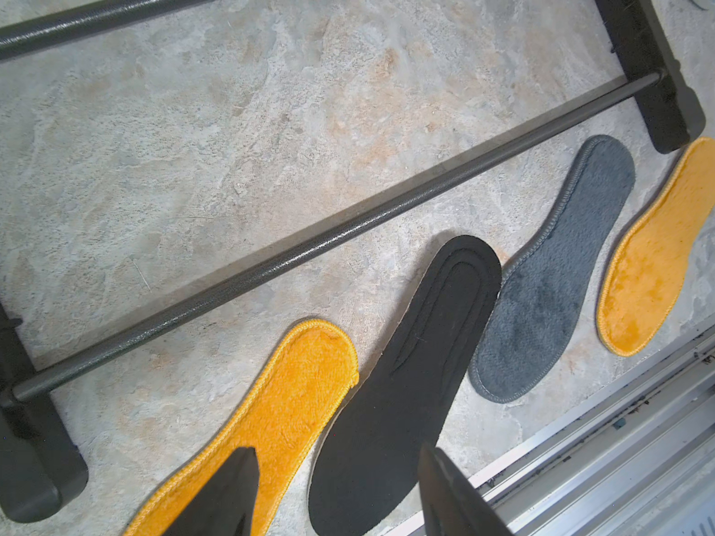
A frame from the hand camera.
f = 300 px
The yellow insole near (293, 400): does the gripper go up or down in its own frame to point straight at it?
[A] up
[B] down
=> B
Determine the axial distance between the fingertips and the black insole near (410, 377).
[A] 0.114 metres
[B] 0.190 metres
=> A
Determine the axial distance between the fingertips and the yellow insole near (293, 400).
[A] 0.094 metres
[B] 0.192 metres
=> A
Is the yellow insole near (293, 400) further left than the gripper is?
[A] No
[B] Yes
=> B
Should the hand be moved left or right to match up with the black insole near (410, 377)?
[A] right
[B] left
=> A
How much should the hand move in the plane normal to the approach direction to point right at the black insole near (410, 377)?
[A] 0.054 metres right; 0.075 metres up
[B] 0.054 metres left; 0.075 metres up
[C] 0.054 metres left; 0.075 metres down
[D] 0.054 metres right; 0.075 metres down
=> D
